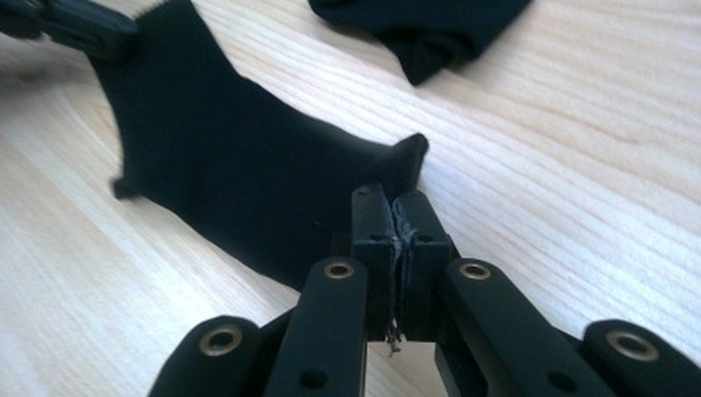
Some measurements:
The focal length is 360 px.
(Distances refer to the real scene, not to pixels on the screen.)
Q: Report the point-to-point distance between the spot at pixel (230, 296) and the spot at pixel (591, 65). Tell me briefly.
A: They're about 207mm apart.
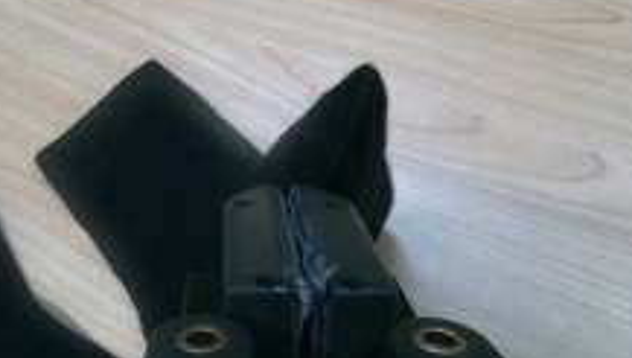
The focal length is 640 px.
Q: Report the point-to-point distance between the spot at pixel (120, 109) and the spot at pixel (514, 85). Tell me briefly.
A: They're about 162mm apart.
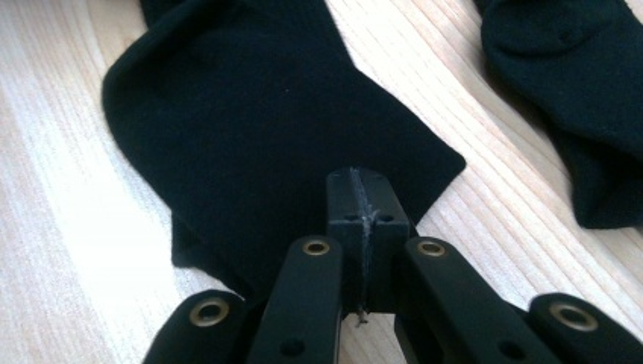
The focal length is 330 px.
Q: Report the point-to-point distance between the spot at pixel (463, 240) and the spot at pixel (561, 202). Tell me briefly.
A: They're about 44mm apart.
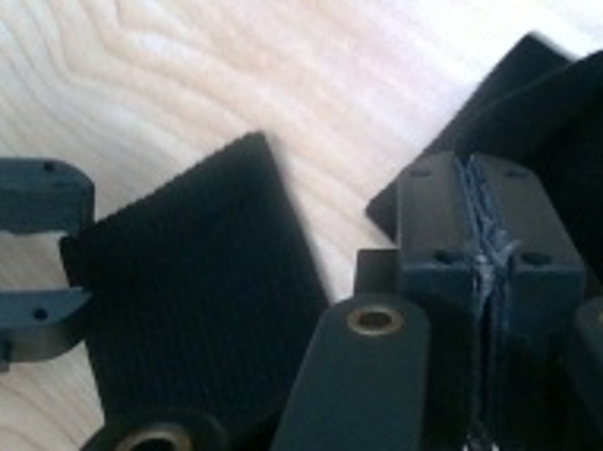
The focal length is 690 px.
Q: Report the point-to-point distance between the spot at pixel (153, 64) and the spot at pixel (497, 102). Tell me briefly.
A: They're about 126mm apart.
